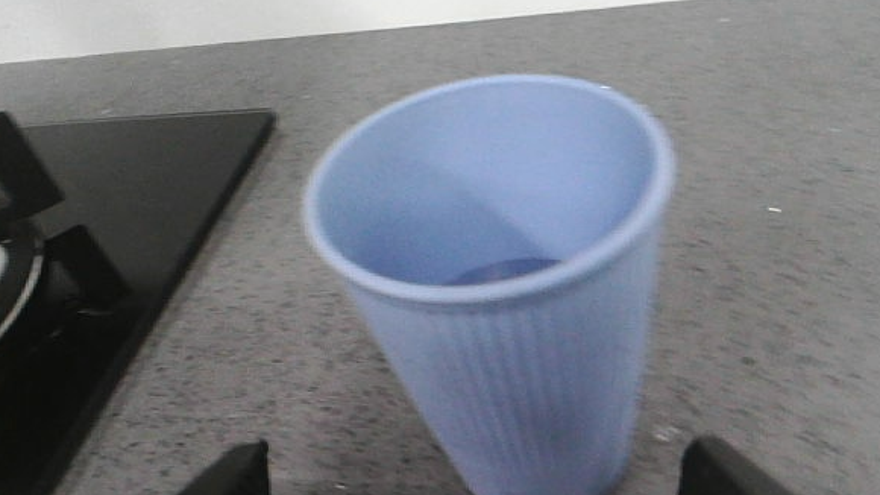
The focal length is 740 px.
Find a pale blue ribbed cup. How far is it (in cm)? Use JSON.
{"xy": [486, 216], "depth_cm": 21.7}
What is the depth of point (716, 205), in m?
0.309
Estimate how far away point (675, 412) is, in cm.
24.0
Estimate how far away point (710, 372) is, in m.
0.249
